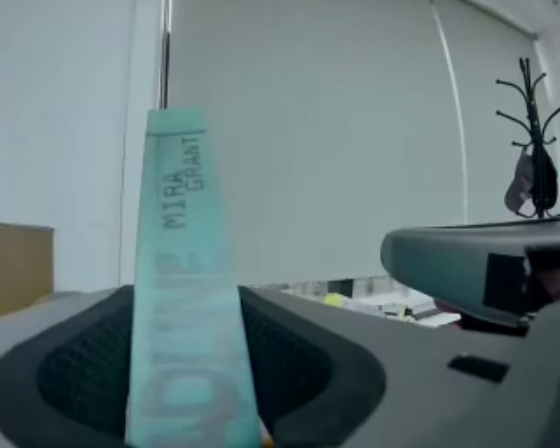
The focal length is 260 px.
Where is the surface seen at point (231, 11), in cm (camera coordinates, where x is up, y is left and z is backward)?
(102.6, 16.6, -101.7)

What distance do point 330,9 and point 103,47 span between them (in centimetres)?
119.2

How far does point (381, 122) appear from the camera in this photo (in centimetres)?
133.9

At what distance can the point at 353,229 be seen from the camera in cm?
135.2

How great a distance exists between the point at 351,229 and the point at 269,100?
0.724 m

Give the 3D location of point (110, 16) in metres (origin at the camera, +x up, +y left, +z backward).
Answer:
(0.828, 0.624, -0.685)

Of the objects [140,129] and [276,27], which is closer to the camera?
[140,129]

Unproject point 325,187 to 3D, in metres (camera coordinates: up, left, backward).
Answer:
(0.165, -0.213, -1.276)

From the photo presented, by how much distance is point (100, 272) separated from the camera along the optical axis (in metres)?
0.821

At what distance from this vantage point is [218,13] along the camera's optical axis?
99.9cm

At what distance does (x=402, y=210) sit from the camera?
1437 mm

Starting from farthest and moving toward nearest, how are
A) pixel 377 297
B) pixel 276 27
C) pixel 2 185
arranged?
pixel 377 297 → pixel 276 27 → pixel 2 185

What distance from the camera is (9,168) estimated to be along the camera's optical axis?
638 millimetres

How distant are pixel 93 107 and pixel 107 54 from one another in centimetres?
22.8

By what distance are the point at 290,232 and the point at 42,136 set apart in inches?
44.51

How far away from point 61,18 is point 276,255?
1.434 metres

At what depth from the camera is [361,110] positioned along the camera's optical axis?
1.295m

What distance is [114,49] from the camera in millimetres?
717

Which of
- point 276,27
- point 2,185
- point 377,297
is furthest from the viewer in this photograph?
point 377,297

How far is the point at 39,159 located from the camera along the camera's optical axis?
0.681m

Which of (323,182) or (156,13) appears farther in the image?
(323,182)

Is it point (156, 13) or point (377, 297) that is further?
point (377, 297)

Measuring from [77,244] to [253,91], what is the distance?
998 mm
